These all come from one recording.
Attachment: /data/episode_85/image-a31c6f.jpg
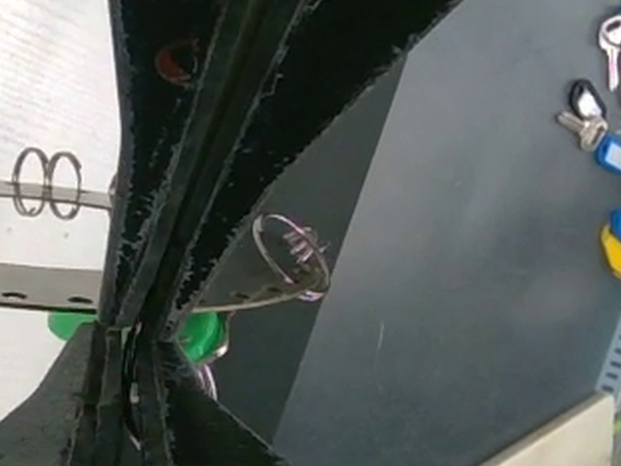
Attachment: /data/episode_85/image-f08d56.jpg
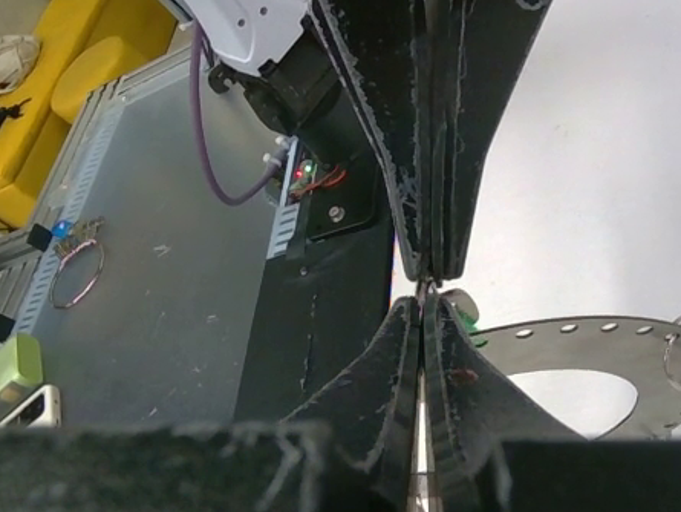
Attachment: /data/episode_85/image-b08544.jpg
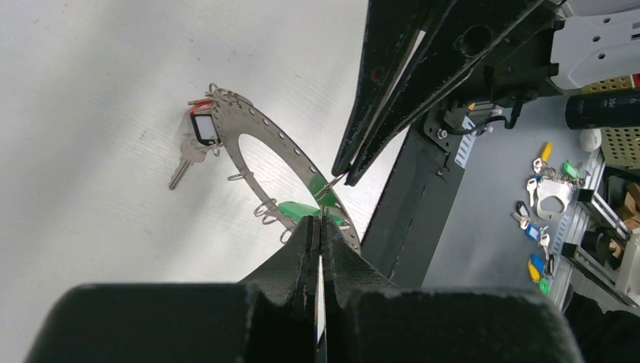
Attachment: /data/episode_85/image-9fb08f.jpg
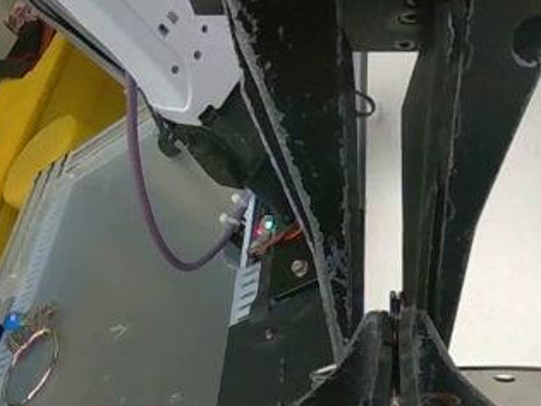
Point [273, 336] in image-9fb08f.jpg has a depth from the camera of 0.568 meters.
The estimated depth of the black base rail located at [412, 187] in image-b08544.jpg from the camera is 0.468 meters.
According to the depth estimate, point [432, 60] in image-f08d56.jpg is 0.121 meters from the camera.
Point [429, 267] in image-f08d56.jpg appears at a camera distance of 0.155 meters.
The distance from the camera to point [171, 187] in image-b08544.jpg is 0.311 meters.
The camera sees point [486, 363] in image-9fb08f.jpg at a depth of 0.421 meters.
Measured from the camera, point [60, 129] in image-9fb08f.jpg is 2.726 meters away.
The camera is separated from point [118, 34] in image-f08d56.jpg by 2.803 meters.
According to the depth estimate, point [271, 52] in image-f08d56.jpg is 0.535 meters from the camera.
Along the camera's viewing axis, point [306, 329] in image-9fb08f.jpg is 0.548 meters out.
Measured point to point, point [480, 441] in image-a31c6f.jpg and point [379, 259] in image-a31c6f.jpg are 0.196 meters apart.
